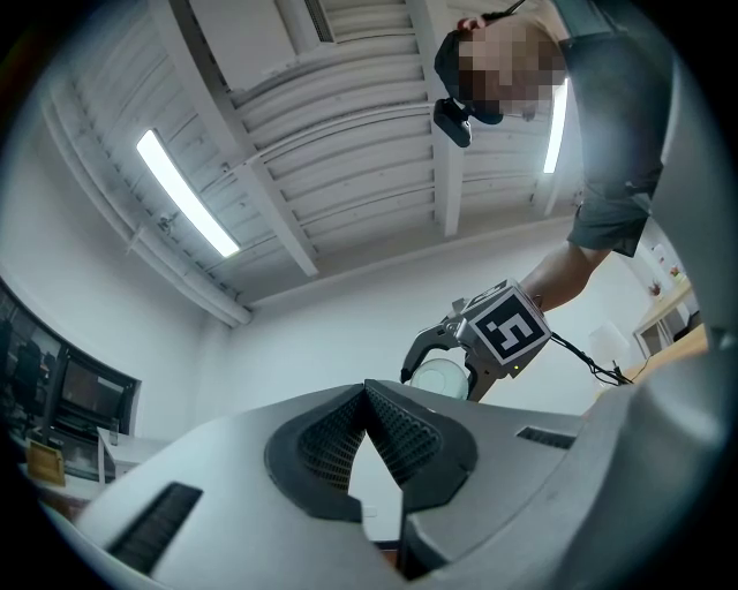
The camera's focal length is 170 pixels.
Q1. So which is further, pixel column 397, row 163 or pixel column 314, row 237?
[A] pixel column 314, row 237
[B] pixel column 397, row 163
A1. [A] pixel column 314, row 237

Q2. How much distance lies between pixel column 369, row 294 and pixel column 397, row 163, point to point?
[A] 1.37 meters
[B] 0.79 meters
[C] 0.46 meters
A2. [A] 1.37 meters

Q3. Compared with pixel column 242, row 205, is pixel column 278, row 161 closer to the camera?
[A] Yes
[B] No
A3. [A] Yes

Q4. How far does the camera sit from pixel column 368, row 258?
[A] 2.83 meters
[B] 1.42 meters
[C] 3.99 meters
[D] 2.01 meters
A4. [D] 2.01 meters

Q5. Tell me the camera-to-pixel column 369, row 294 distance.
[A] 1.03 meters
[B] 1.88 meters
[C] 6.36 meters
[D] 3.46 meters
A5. [B] 1.88 meters

